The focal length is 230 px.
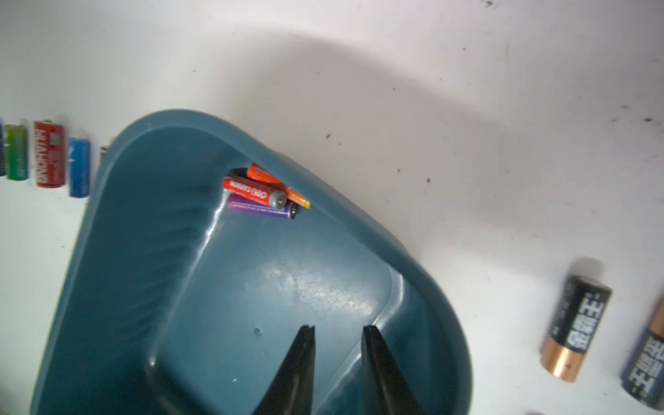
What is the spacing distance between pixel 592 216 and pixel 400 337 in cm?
11.3

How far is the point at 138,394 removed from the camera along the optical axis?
18.0cm

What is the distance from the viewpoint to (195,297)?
0.173 meters

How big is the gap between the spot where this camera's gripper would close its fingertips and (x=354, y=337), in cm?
6.3

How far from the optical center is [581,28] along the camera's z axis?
104 millimetres

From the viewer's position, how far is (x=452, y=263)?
13.1 centimetres

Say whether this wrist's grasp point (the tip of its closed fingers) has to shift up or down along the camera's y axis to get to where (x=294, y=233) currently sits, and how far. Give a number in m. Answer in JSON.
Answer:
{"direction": "up", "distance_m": 0.035}

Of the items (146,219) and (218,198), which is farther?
(218,198)

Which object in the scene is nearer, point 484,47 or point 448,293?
point 484,47

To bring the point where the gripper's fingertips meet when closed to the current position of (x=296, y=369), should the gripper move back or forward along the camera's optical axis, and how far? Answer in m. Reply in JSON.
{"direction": "back", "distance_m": 0.024}

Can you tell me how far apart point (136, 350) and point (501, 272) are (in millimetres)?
252

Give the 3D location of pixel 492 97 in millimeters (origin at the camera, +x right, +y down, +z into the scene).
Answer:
(79, -51, 115)

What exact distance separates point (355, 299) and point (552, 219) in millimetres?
112

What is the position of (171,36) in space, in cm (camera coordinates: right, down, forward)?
(-10.1, -9.9, 14.6)

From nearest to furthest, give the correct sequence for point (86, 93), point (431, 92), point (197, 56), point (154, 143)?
point (154, 143) < point (431, 92) < point (197, 56) < point (86, 93)

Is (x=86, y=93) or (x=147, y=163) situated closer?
(x=147, y=163)

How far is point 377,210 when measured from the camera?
0.136m

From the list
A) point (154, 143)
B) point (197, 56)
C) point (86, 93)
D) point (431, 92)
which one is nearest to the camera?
point (154, 143)

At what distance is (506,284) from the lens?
12.7 centimetres

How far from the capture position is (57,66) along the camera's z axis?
0.168 meters

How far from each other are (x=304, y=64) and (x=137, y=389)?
0.252 meters

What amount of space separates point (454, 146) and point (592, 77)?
0.204ft

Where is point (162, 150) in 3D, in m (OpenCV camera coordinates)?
(-0.076, -0.023, 0.105)

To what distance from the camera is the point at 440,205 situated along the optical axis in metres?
0.128

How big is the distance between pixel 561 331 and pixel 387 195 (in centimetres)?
10.7

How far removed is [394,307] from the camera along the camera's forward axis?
0.462ft

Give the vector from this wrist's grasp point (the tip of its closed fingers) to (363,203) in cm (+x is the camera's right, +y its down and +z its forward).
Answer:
(1.8, -5.2, 4.2)
